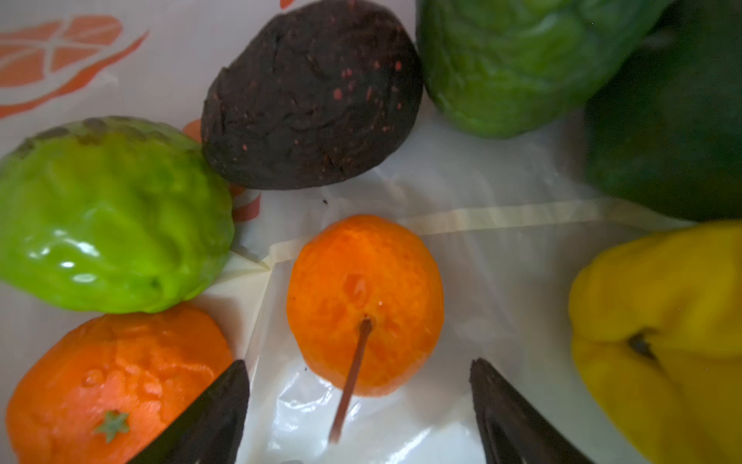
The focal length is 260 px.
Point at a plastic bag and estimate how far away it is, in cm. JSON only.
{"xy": [501, 208], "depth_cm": 11.2}
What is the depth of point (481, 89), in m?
0.073
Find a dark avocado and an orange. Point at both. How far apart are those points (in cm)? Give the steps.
Dark avocado: at (313, 103), depth ~ 7.4 cm
Orange: at (364, 273), depth ~ 8.4 cm
Difference across the image ~ 4.9 cm
Depth difference = 8.4 - 7.4 = 1.0 cm
Distance = sqrt(difference across the image**2 + depth difference**2) = sqrt(4.9**2 + 1.0**2) = 5.0 cm
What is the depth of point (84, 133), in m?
0.087
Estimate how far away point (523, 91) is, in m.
0.069
